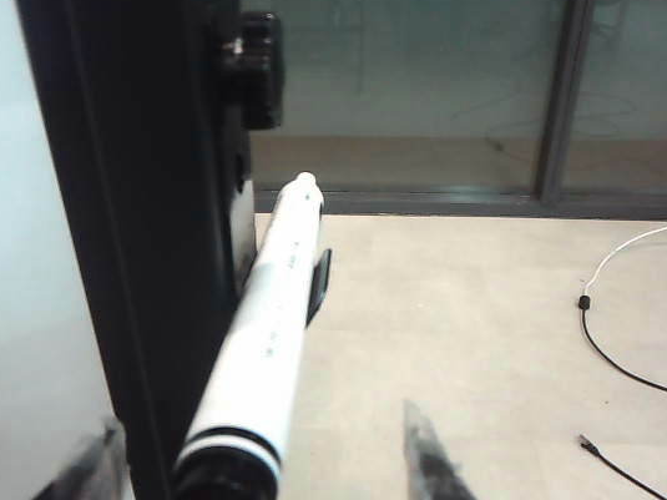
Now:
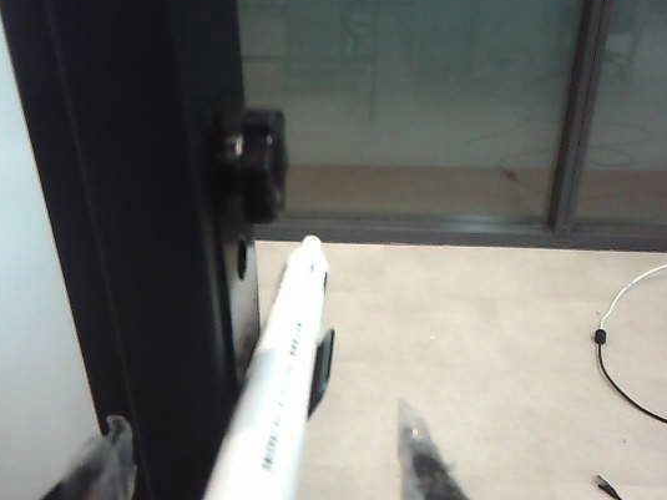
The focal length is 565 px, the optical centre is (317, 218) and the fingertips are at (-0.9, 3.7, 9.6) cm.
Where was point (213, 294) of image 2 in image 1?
[213, 205]
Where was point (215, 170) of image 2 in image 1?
[214, 75]
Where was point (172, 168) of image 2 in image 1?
[172, 68]
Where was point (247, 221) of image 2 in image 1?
[246, 129]
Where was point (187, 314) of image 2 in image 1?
[188, 222]
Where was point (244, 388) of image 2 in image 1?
[244, 295]
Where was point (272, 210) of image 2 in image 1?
[271, 116]
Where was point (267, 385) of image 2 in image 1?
[267, 290]
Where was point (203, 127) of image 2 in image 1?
[203, 28]
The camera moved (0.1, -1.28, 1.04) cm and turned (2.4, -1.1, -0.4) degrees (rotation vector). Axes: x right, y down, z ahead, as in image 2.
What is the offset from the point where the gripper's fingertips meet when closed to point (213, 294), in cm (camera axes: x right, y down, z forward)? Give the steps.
Same point in image 1: (213, 205)
Lens distortion: small
Corrected for the turn = (213, 205) rotated by (-2.4, 1.1, 0.4) degrees = (224, 228)
Shift in y = 228 − 294 = -66 px
Pixels from centre = 228 − 218 = 10 px
Depth = (focal length × move down − pixels from centre × move ahead) ÷ shift = (565 × (-1.28) − 10 × 1.04) ÷ (-66) = (-723.2 − 10.4) ÷ (-66) = -733.6 ÷ (-66) = 11.1 cm
Right of the camera = (x − centre x) × depth ÷ focal length = (213 − 317) × 11.1 ÷ 565 = -2.0 cm
Down from the camera = (y − centre y) × depth ÷ focal length = (294 − 218) × 11.1 ÷ 565 = 1.5 cm
Offset = (right, down, depth) − fingertips = (-2.0, 1.5, 11.1) − (-0.9, 3.7, 9.6) = (-1.1, -2.2, 1.5) cm
Is that point where the fingertips would close? no
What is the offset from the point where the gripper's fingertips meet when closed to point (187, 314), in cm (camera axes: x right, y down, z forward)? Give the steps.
Same point in image 1: (188, 222)
Lens distortion: small
Corrected for the turn = (188, 222) rotated by (-2.4, 1.1, 0.4) degrees = (199, 245)
Shift in y = 245 − 314 = -69 px
Pixels from centre = 245 − 218 = 27 px
Depth = (focal length × move down − pixels from centre × move ahead) ÷ shift = (565 × (-1.28) − 27 × 1.04) ÷ (-69) = (-723.2 − 28.08) ÷ (-69) = -751.28 ÷ (-69) = 10.9 cm
Right of the camera = (x − centre x) × depth ÷ focal length = (187 − 317) × 10.9 ÷ 565 = -2.5 cm
Down from the camera = (y − centre y) × depth ÷ focal length = (314 − 218) × 10.9 ÷ 565 = 1.9 cm
Offset = (right, down, depth) − fingertips = (-2.5, 1.9, 10.9) − (-0.9, 3.7, 9.6) = (-1.6, -1.8, 1.3) cm
Is that point where the fingertips would close? no
